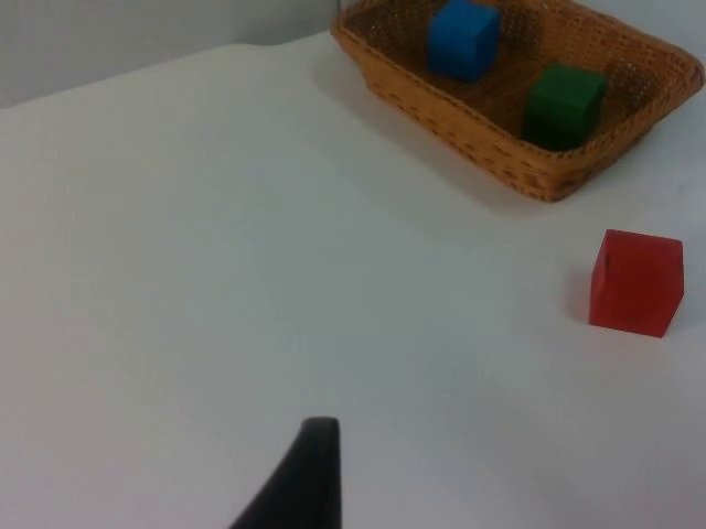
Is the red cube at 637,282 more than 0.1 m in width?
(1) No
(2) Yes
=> (1) No
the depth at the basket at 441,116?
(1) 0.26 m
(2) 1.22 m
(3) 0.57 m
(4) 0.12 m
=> (3) 0.57 m
